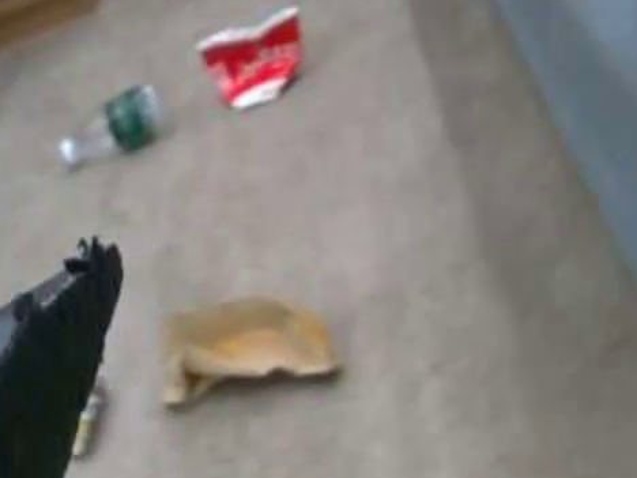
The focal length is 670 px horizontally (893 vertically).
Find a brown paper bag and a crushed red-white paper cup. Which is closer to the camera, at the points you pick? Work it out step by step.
Brown paper bag: pixel (257, 335), depth ~ 66.0 cm
Crushed red-white paper cup: pixel (253, 63), depth ~ 104.4 cm
Comparison: 66.0 < 104.4
Closer: brown paper bag
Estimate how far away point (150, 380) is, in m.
0.73
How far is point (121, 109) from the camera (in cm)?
102.7
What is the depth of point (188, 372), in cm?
66.9
